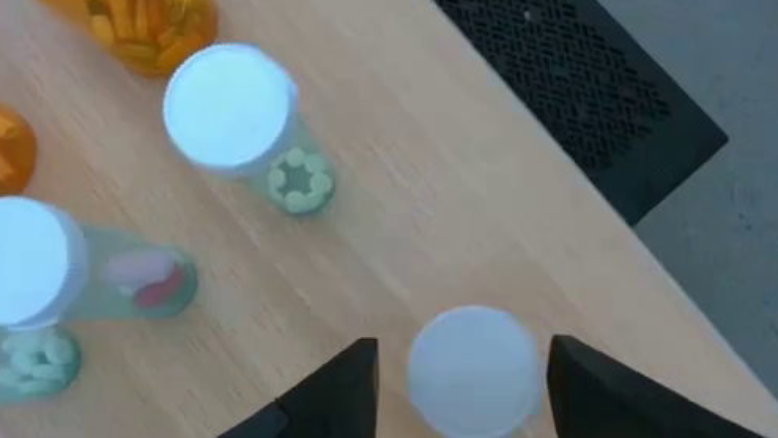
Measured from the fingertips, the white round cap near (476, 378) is 16mm away.
